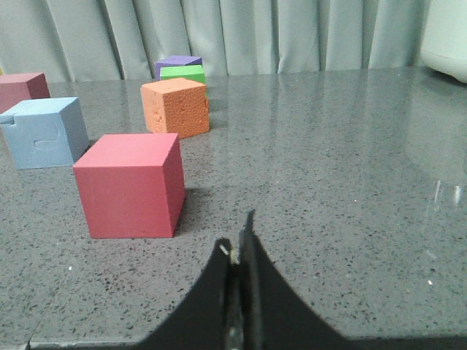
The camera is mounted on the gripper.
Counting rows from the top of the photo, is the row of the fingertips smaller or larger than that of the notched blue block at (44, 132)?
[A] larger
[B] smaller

[A]

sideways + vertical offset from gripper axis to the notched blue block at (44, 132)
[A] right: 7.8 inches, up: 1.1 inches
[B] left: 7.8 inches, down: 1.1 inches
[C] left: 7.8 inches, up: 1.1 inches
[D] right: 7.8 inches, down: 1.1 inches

[B]

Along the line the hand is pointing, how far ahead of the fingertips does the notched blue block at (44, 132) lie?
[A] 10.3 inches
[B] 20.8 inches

[A]

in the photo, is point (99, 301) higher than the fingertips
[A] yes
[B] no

[B]

